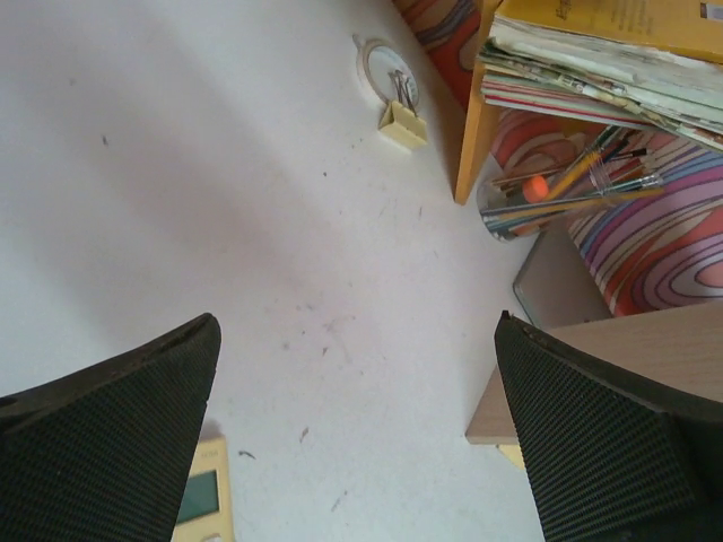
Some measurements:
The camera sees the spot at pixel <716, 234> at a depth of 620 millimetres.
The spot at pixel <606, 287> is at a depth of 754 millimetres.
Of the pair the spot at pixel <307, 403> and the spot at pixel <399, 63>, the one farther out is the spot at pixel <399, 63>.
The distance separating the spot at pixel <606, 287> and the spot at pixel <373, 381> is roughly 565 millimetres.
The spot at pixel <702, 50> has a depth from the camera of 323 millimetres.
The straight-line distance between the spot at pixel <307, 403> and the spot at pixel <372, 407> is 63 millimetres.
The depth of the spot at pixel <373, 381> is 368 millimetres.
